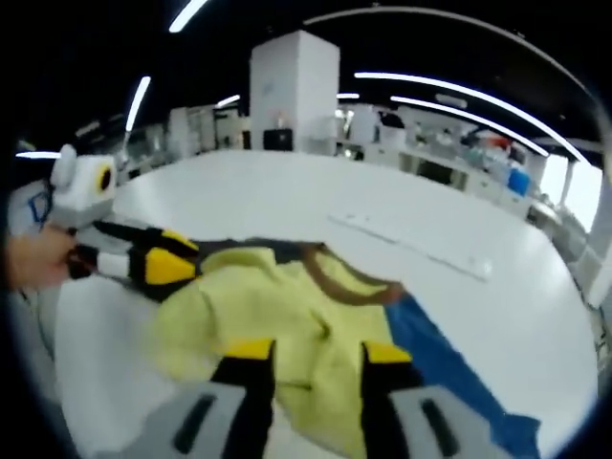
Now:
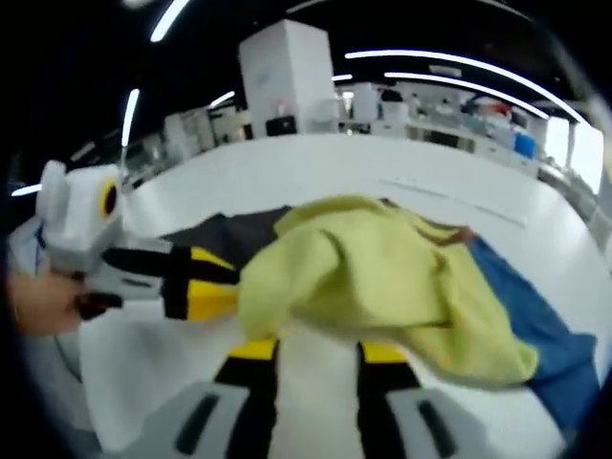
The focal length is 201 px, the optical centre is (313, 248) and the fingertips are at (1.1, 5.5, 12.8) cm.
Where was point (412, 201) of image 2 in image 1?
[355, 246]
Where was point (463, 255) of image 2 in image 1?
[376, 318]
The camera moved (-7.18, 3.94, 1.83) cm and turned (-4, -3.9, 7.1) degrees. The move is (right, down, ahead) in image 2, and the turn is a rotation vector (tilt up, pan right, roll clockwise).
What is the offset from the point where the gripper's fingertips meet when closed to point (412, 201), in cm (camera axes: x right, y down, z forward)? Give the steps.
Match in image 1: (355, 246)
Lens distortion: too large to triangulate
Depth by eye ≈ 27.7 cm
Right of the camera ≈ 15.2 cm
Down from the camera ≈ -7.3 cm
From the fingertips = (right, down, depth) - fingertips = (15.2, -7.3, 27.7) - (1.1, 5.5, 12.8) = (14.1, -12.8, 14.9) cm
If I closed now, would that point be between the fingertips? no
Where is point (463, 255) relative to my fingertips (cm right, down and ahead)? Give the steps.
Match in image 1: (376, 318)
Lens distortion: too large to triangulate
Depth by eye ≈ 16.5 cm
Right of the camera ≈ 15.4 cm
Down from the camera ≈ 0.7 cm
From the fingertips = (right, down, depth) - fingertips = (15.4, 0.7, 16.5) - (1.1, 5.5, 12.8) = (14.3, -4.8, 3.7) cm
If I closed now, would that point be between the fingertips? no
